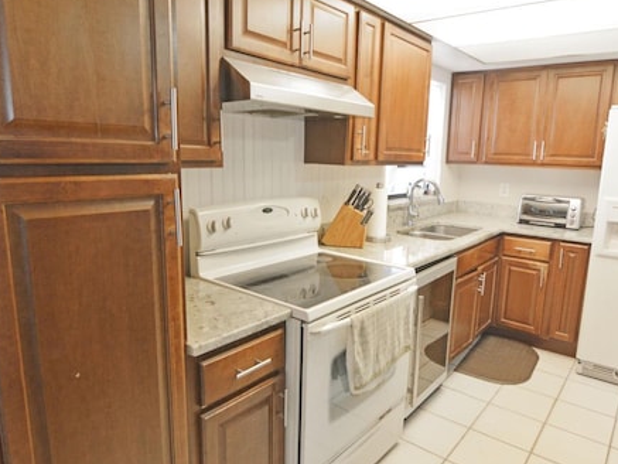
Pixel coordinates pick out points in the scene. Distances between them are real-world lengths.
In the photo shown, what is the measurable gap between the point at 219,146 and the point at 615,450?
237 centimetres

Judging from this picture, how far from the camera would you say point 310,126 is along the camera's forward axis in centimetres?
237

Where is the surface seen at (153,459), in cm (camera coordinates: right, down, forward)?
(-38, 57, 114)

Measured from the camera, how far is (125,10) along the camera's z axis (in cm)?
95

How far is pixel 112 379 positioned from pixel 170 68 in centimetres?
71

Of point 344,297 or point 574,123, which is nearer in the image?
point 344,297

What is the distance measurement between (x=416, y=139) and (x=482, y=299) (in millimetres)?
1277

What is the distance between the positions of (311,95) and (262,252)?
747 mm

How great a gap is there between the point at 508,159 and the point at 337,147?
1.91 meters

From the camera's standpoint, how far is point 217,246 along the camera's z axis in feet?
6.18

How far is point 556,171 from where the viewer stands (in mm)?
3542

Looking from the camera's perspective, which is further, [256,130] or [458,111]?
[458,111]

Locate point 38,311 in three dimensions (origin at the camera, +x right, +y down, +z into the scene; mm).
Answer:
(-515, 154, 901)

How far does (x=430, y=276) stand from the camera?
2.26 meters

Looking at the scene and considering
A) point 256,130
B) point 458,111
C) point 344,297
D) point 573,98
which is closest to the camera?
point 344,297

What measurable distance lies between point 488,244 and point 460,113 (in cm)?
128

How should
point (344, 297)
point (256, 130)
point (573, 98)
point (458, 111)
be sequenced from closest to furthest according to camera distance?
point (344, 297), point (256, 130), point (573, 98), point (458, 111)

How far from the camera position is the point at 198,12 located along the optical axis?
1.51 metres

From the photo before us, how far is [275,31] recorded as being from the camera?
1759 millimetres

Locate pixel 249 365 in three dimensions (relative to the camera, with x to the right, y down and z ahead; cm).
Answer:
(-18, 42, 142)

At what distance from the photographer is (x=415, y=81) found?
101 inches

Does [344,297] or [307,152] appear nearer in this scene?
[344,297]

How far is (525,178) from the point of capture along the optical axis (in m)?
3.70
